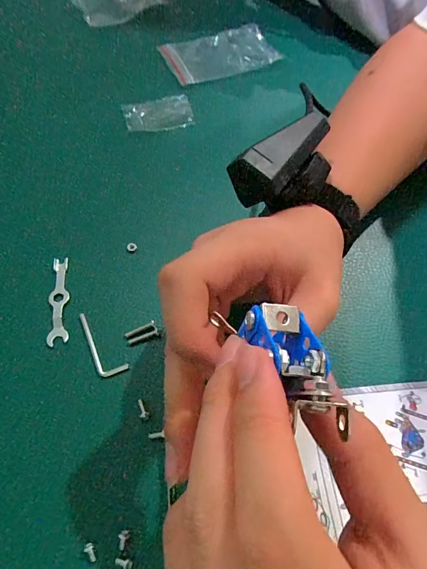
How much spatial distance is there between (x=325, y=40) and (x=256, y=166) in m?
0.320

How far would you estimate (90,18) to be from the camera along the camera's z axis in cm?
42.6

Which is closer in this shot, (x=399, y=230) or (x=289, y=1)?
(x=399, y=230)

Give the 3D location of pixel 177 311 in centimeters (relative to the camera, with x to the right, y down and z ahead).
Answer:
(-1.4, 1.0, 14.3)

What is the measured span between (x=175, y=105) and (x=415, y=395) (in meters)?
0.322

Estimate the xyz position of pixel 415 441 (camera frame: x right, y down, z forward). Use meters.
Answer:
(0.123, 0.096, 0.224)

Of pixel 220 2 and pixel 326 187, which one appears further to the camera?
pixel 220 2

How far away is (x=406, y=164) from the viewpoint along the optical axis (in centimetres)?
32.3

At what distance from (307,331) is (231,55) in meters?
0.384

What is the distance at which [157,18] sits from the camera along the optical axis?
42.3 cm

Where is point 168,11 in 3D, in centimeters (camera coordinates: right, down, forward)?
(-5.5, -33.0, 44.3)

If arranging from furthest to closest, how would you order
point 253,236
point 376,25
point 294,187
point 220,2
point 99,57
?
point 220,2 → point 99,57 → point 376,25 → point 294,187 → point 253,236

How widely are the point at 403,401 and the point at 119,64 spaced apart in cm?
46.3

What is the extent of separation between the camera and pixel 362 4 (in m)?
0.397

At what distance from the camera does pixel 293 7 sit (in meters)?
0.462

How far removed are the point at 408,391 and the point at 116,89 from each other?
46.2cm

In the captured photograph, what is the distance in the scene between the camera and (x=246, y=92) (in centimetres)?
38.8

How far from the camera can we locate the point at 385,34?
0.407m

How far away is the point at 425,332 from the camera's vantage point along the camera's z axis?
0.956ft

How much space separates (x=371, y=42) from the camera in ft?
1.377

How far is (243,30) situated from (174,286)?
401 millimetres

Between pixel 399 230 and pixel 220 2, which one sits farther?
pixel 220 2

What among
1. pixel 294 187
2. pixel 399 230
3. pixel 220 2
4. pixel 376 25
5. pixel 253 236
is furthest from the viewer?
pixel 220 2
